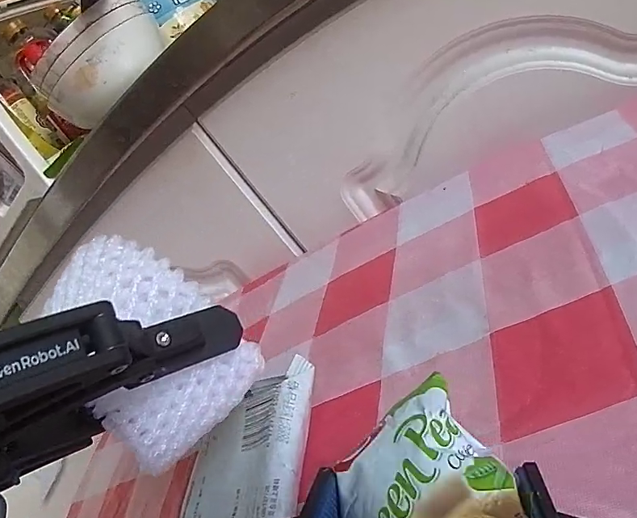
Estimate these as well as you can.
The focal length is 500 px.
Find the distance between pixel x=210, y=123 and the camera.
A. 38.4 centimetres
B. 126.4 centimetres
C. 69.7 centimetres
D. 229.3 centimetres
A
Is pixel x=179, y=174 further back in the scene than pixel x=120, y=472?
A. No
B. Yes
B
Distance of pixel x=123, y=201 from the lens?
A. 22.6 centimetres
B. 5.9 centimetres
C. 11.5 centimetres
D. 44.3 centimetres
D
how far behind pixel x=459, y=407, depth-wise, is pixel x=290, y=132?
A. 11.2 centimetres
B. 6.4 centimetres
C. 19.9 centimetres
D. 35.3 centimetres
C
Find the distance between pixel x=290, y=132 and pixel x=120, y=472.
A. 65.3 centimetres
B. 142.2 centimetres
C. 30.0 centimetres
C
Give me the direct distance from pixel x=210, y=123 to pixel x=459, y=407.
A. 14.0 centimetres
B. 30.2 centimetres
B
